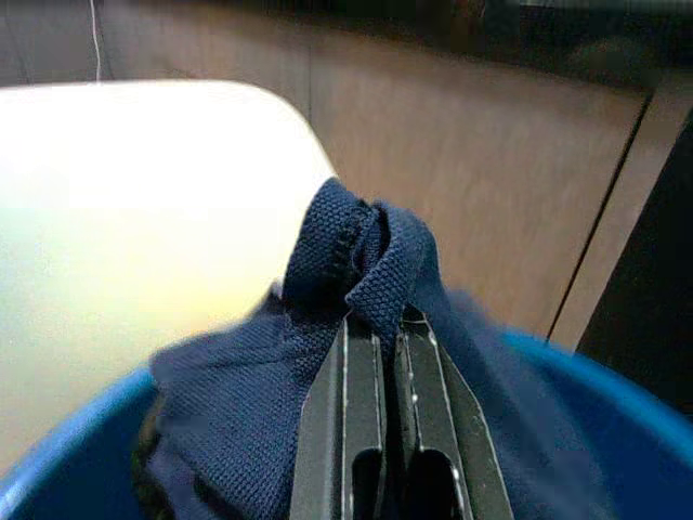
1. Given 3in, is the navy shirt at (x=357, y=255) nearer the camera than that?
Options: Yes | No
No
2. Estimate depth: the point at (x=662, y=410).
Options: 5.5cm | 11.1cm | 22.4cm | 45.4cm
22.4cm
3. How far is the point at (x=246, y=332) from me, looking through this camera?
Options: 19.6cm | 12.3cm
12.3cm
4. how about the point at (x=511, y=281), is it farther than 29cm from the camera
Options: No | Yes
Yes
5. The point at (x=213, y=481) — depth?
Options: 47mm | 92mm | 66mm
92mm
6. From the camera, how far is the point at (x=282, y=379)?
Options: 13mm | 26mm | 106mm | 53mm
106mm
